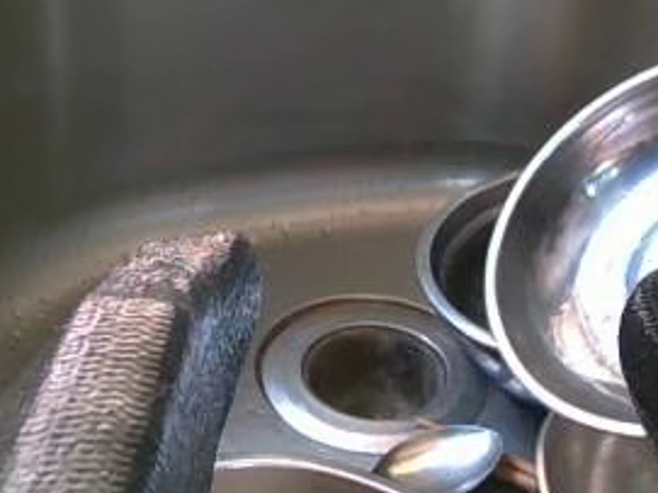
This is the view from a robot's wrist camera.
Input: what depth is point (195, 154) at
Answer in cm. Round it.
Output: 53 centimeters
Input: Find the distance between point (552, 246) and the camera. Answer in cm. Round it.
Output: 39 centimeters
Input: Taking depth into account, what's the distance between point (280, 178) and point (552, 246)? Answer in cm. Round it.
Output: 21 centimeters
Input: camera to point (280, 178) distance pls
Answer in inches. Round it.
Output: 22 inches
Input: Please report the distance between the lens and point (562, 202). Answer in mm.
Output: 389 millimeters
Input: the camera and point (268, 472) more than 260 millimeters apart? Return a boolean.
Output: True
